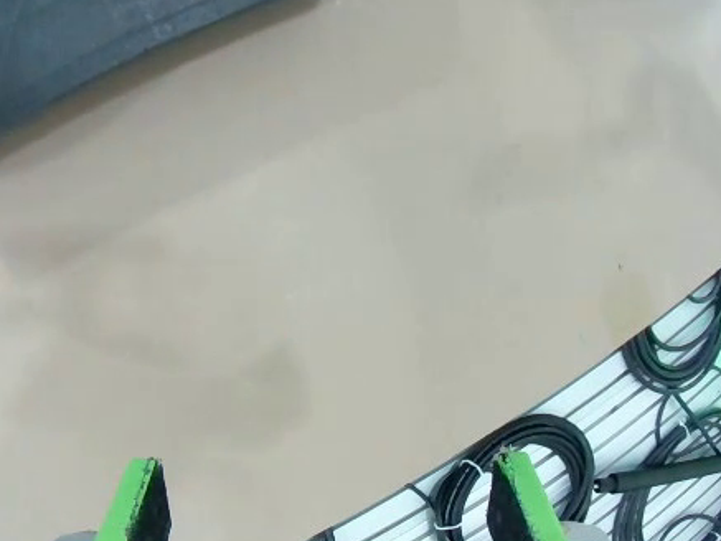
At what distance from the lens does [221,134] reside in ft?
1.00

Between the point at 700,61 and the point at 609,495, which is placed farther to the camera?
the point at 609,495

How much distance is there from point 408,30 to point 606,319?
228 millimetres

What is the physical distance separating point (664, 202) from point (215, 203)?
307 millimetres

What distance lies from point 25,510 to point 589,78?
0.45 metres

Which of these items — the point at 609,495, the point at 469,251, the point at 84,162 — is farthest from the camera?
the point at 609,495

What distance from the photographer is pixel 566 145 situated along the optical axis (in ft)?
1.19

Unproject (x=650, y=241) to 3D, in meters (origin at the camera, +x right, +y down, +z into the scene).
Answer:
(0.207, -0.022, 0.390)

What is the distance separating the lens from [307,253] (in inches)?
12.82

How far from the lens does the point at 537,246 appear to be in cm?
36.4

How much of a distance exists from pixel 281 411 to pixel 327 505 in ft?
0.23

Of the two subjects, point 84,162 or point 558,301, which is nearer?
point 84,162

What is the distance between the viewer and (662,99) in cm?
38.3

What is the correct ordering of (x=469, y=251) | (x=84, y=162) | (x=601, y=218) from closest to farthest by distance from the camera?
(x=84, y=162) → (x=469, y=251) → (x=601, y=218)

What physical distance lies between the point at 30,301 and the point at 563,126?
0.34m

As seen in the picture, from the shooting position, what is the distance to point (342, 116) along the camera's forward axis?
0.32 metres

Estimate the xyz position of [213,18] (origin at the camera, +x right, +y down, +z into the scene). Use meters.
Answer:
(-0.063, -0.112, 0.242)

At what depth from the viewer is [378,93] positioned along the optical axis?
32.7 centimetres

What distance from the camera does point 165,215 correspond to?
303 mm

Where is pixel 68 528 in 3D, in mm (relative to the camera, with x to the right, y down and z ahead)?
(-173, 154, 303)

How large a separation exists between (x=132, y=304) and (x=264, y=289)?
0.238 feet

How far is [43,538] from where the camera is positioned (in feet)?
0.98

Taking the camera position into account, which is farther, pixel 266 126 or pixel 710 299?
pixel 710 299
